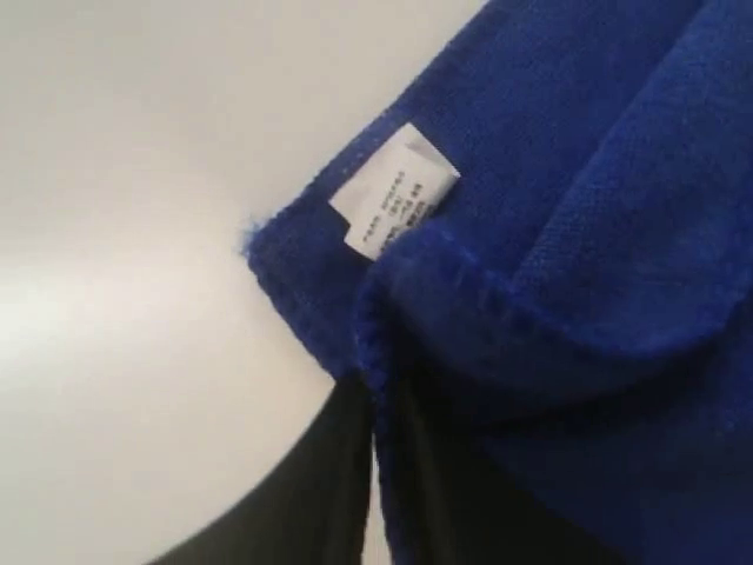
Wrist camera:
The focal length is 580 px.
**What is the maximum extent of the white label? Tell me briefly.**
From one end to the other, the white label is roughly 3.0 centimeters.

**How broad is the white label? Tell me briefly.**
The white label is approximately 1.9 centimeters in width.

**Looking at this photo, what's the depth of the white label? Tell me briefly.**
The distance from the camera to the white label is 13.0 centimeters.

